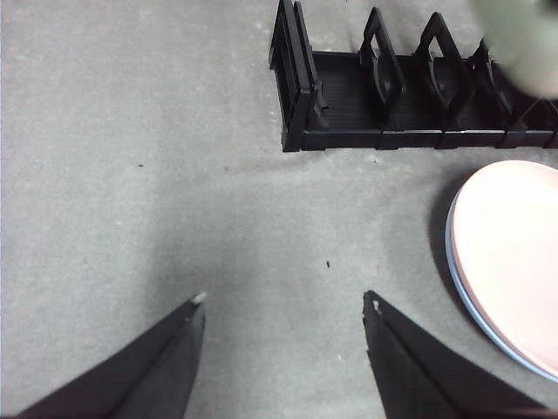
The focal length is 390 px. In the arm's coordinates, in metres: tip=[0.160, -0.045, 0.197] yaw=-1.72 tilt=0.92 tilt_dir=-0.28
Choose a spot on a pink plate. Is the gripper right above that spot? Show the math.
Pink plate: pixel (502, 222)
Where the gripper would land: (246, 389)
Error right in the image ≈ 0.237 m
Error up in the image ≈ 0.149 m
Image right, in the arm's axes = (cos(yaw), sin(yaw)) = (cos(-1.72), sin(-1.72)) = (-0.149, -0.989)
Image up, in the arm's axes = (-sin(yaw), cos(yaw)) = (0.989, -0.149)
Move = error right * image right + error up * image up = 0.237 * (-0.149, -0.989) + 0.149 * (0.989, -0.149) = (0.112, -0.257) m
New position = tip + move = (0.160, -0.045) + (0.112, -0.257) = (0.272, -0.302) m
Distance to move = sqrt(0.112^2 + (-0.257)^2) = 0.280 m
Lined up (within 0.02 m)? 0.280 >= 0.02, so no
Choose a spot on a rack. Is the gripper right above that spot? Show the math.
Rack: pixel (372, 98)
Where the gripper would land: (246, 389)
Error right in the image ≈ 0.118 m
Error up in the image ≈ 0.278 m
Image right, in the arm's axes = (cos(yaw), sin(yaw)) = (cos(-1.72), sin(-1.72)) = (-0.149, -0.989)
Image up, in the arm's axes = (-sin(yaw), cos(yaw)) = (0.989, -0.149)
Move = error right * image right + error up * image up = 0.118 * (-0.149, -0.989) + 0.278 * (0.989, -0.149) = (0.257, -0.158) m
New position = tip + move = (0.160, -0.045) + (0.257, -0.158) = (0.417, -0.203) m
Distance to move = sqrt(0.257^2 + (-0.158)^2) = 0.302 m
Lined up (within 0.02 m)? 0.302 >= 0.02, so no
